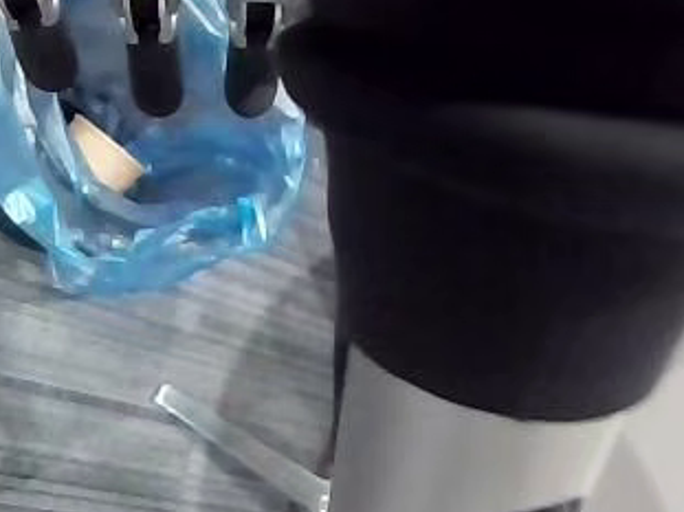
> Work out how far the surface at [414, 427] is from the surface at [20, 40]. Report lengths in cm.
16.1 centimetres
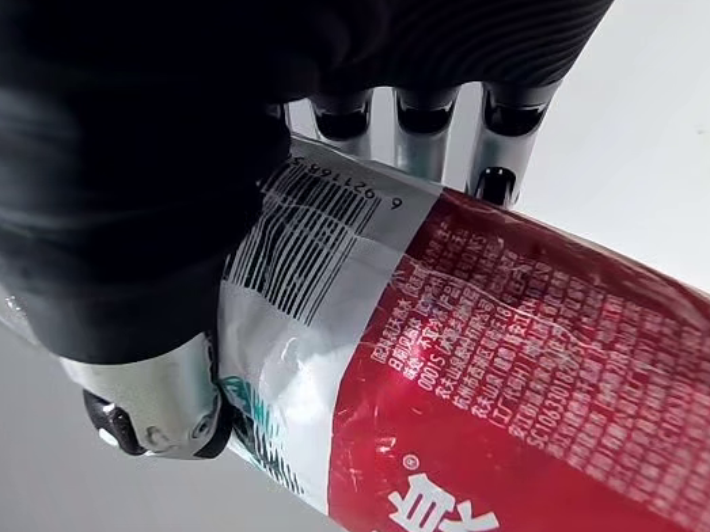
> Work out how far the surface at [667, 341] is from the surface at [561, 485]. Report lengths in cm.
3.3 centimetres
